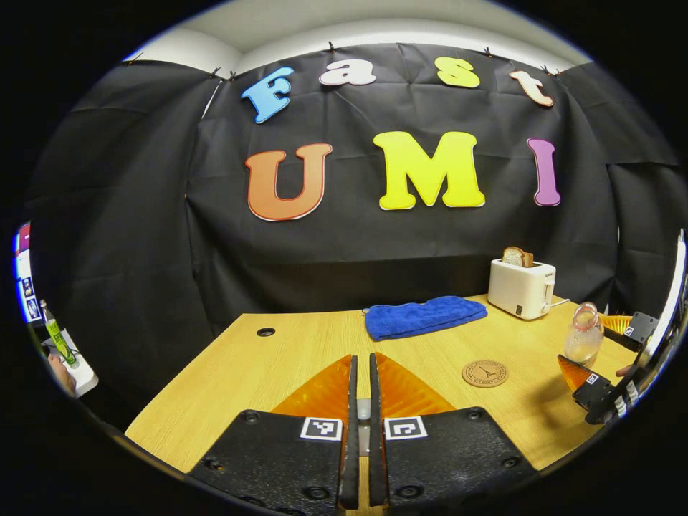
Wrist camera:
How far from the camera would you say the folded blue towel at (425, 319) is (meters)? 0.526m
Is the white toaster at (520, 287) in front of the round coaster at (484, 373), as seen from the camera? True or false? false
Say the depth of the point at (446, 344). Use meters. 0.435m
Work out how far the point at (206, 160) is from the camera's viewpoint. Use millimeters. 690mm
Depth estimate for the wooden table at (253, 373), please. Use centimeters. 37.9cm
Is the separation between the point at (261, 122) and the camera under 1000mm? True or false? true
